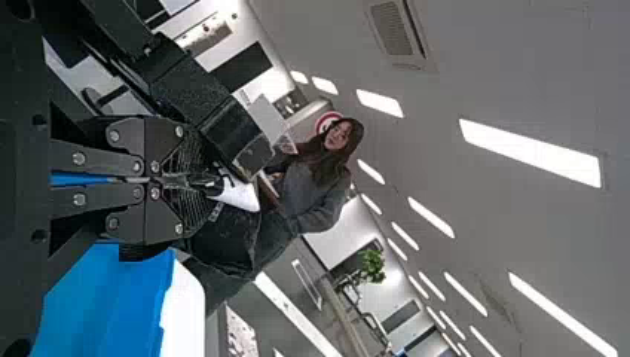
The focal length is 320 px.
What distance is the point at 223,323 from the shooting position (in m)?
2.420

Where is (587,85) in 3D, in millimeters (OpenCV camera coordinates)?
(1508, -516, 1797)

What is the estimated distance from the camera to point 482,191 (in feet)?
11.461

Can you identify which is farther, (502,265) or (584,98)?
(502,265)

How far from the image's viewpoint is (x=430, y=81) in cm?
311.5

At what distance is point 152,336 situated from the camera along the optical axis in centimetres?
40.7

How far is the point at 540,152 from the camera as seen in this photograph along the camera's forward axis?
7.774 feet

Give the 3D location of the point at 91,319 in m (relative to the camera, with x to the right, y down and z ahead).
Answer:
(-0.306, 0.190, 0.428)

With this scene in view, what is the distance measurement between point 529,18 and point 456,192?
2468 millimetres

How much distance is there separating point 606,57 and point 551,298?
2846mm

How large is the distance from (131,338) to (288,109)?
7329mm

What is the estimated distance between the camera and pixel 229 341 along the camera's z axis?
7.647 feet

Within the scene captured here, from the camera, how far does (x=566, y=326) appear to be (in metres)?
3.433

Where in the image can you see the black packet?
(226, 240)

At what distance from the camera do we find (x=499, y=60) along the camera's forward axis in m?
2.234

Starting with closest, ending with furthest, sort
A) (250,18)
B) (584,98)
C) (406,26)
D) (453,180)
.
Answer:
(584,98) → (406,26) → (453,180) → (250,18)

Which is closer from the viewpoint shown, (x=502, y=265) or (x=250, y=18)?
(x=502, y=265)

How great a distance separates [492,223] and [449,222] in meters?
1.059
